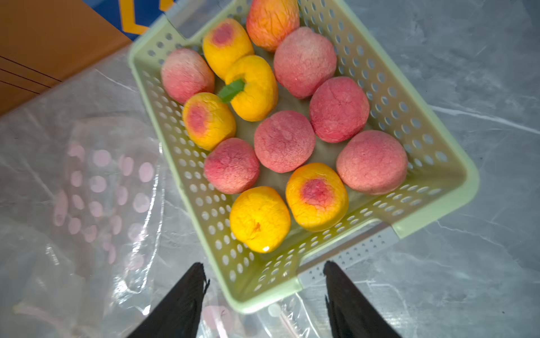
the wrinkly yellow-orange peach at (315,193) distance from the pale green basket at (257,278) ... 9.9 centimetres.
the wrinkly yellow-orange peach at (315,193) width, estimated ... 5.5 centimetres.
